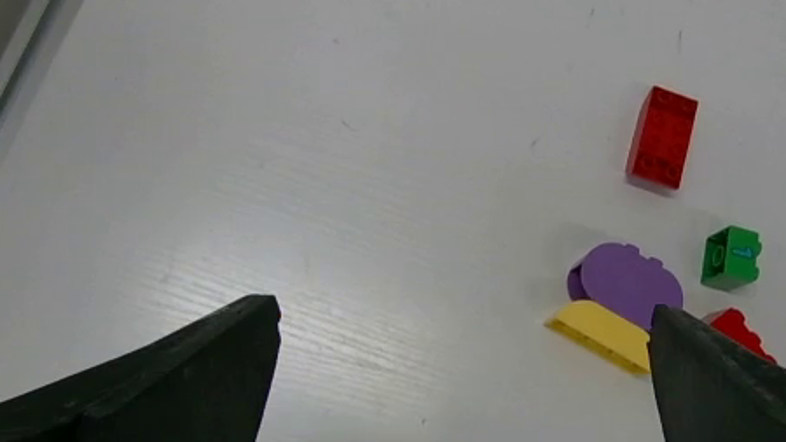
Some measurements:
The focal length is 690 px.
is a 1.9 centimetres opening between the fingers too small for the small green brick at (732, 257)? Yes or no? yes
Assess: is the red brick at (662, 137) narrow enough for a finger spread of 5 centimetres? Yes or no? yes
To put the red brick at (662, 137) at the small green brick at (732, 257), which way in the frame must it move? Answer with up or down. down
